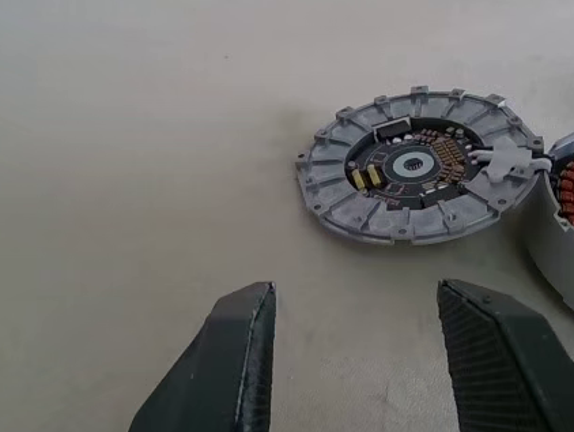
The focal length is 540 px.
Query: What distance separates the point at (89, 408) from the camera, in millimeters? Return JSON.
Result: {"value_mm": 142}
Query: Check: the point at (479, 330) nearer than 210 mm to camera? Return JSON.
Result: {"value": true}
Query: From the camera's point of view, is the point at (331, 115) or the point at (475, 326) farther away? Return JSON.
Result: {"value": "point at (331, 115)"}
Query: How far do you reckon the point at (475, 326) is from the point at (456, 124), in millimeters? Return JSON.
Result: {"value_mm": 140}
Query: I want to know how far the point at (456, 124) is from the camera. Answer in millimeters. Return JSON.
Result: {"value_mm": 210}
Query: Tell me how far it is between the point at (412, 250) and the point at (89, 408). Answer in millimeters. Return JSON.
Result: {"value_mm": 114}
